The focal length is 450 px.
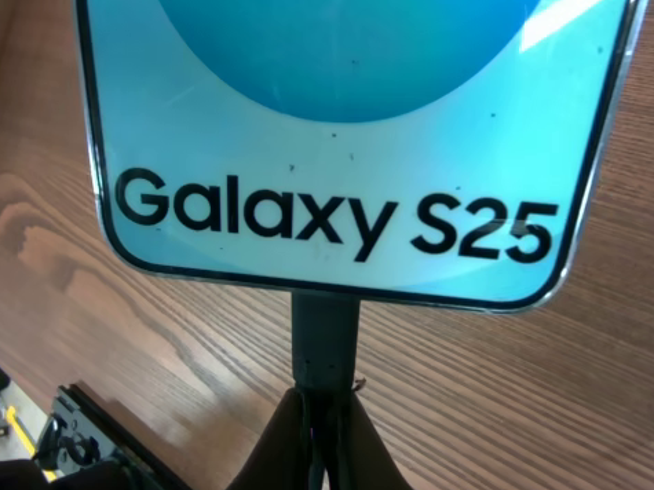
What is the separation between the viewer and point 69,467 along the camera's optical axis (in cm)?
43.5

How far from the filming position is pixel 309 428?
0.260ft

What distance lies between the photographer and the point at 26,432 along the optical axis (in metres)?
1.853

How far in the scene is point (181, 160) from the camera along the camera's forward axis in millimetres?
63

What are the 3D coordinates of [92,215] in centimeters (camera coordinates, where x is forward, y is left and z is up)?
(51.6, 27.3, 3.5)

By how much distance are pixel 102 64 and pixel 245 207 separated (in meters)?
0.027

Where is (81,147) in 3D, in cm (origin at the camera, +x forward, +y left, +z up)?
(54.2, 30.1, 11.9)

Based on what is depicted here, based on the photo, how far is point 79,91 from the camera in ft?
1.833

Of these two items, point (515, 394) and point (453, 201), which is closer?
point (453, 201)

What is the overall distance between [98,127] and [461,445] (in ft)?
1.012

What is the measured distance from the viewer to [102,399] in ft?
1.561

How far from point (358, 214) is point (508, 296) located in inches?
0.96

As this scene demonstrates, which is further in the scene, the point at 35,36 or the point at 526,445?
the point at 35,36

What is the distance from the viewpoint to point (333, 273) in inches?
2.59

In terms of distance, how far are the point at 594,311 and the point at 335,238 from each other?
0.269 meters

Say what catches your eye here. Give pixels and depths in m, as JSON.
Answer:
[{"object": "phone", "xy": [340, 136], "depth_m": 0.059}]

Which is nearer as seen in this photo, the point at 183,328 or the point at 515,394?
the point at 515,394

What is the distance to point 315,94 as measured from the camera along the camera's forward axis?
58mm
